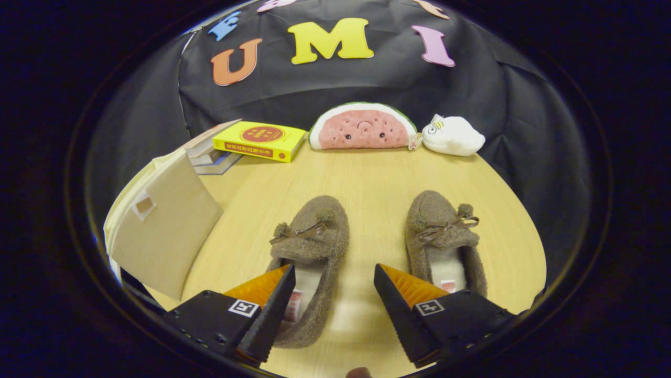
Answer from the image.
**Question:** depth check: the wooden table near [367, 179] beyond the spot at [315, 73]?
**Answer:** no

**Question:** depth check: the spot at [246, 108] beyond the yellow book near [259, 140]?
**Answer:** yes

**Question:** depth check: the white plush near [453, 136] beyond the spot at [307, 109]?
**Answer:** no

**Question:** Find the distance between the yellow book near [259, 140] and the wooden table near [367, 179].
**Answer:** 31.9cm

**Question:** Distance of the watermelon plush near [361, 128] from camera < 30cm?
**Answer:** no

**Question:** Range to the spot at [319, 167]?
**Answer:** 41.0cm

